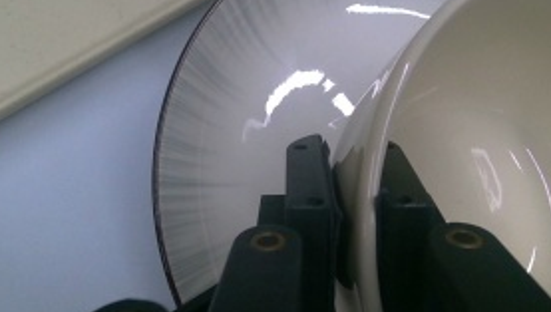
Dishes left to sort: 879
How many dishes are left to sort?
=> 879 dishes
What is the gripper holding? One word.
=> Bowl
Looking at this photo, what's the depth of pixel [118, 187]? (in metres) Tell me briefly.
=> The image puts pixel [118, 187] at a depth of 0.147 m.
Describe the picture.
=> A dark two-fingered gripper grasps the rim of a glossy cream bowl, with a dark-rimmed plate or dish behind it on a pale bluish surface.
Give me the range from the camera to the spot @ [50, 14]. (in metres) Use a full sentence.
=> The distance from the camera to the spot @ [50, 14] is 0.149 m.
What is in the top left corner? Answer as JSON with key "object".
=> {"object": "flat cream surface with a straight edge"}
